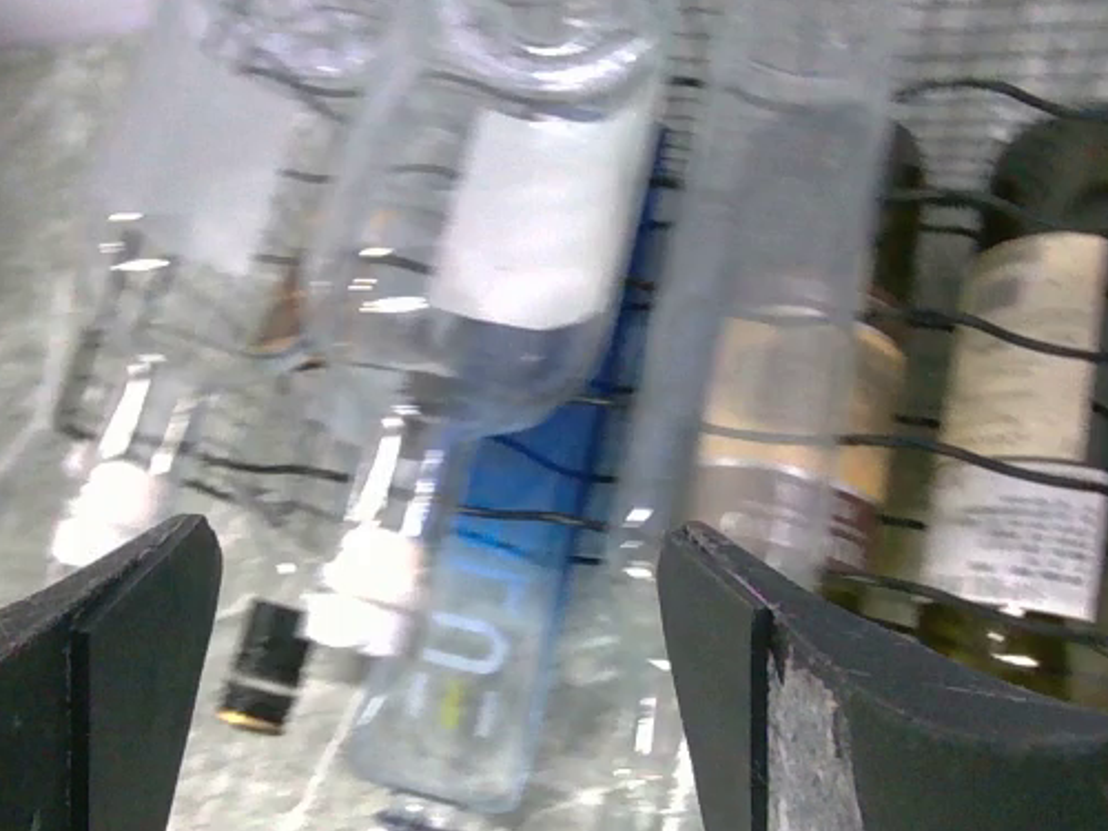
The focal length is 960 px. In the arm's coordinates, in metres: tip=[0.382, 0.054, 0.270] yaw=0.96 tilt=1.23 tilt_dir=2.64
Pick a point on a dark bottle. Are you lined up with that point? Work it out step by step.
Dark bottle: pixel (1055, 555)
Going straight down, the gripper lands at: (667, 679)
Error right in the picture ~ 0.127 m
Error up in the picture ~ 0.024 m
Picture right, in the arm's axes = (cos(yaw), sin(yaw)) = (cos(0.96), sin(0.96)) = (0.574, 0.819)
Picture up, in the arm's axes = (-sin(yaw), cos(yaw)) = (-0.819, 0.574)
Move = error right * picture right + error up * picture up = 0.127 * (0.574, 0.819) + 0.024 * (-0.819, 0.574) = (0.053, 0.118) m
Target = tip + move = (0.382, 0.054) + (0.053, 0.118) = (0.435, 0.172) m
Distance to move = sqrt(0.053**2 + 0.118**2) = 0.129 m
Lined up (within 0.02 m)? 0.129 >= 0.02, so no
